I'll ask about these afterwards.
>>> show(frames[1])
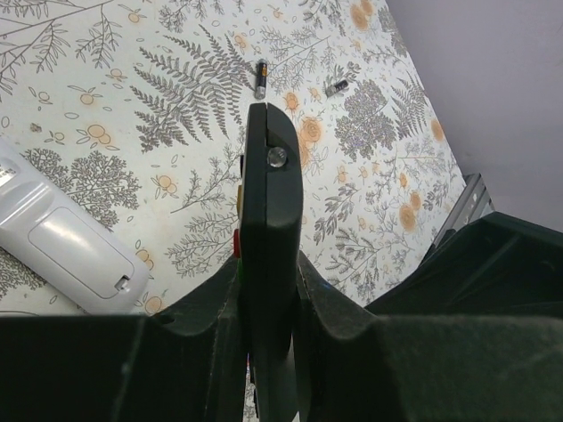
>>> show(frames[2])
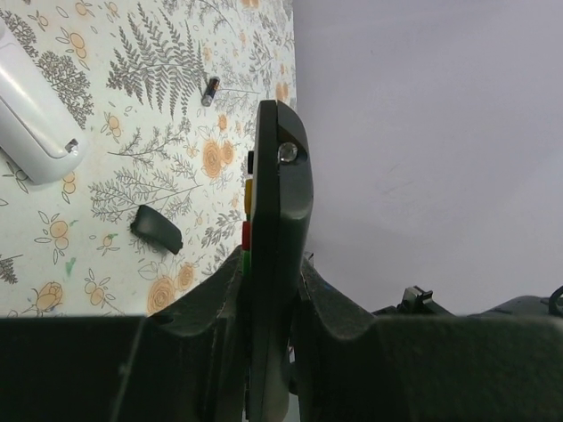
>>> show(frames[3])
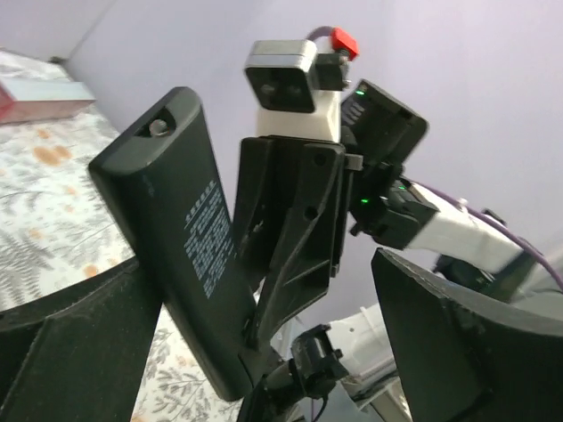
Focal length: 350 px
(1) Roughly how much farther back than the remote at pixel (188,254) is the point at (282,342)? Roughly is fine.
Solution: Approximately 62cm.
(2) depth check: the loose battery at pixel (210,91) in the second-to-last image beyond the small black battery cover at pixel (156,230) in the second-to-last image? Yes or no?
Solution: Yes.
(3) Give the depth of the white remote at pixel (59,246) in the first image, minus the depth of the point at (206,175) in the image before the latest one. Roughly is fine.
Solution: -21cm.
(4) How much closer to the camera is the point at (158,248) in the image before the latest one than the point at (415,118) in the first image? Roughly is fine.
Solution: 25cm.
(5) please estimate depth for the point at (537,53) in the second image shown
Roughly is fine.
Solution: Approximately 64cm.
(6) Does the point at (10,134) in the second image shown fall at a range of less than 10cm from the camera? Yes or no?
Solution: No.
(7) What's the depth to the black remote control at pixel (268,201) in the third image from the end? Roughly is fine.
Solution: Approximately 7cm.
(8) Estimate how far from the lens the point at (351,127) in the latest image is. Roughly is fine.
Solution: Approximately 28cm.
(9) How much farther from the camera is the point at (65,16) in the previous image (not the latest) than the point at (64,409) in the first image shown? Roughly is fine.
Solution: 20cm.
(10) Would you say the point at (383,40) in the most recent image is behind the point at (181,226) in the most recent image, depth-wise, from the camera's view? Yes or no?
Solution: Yes.
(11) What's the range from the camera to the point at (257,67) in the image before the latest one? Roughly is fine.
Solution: Approximately 55cm.
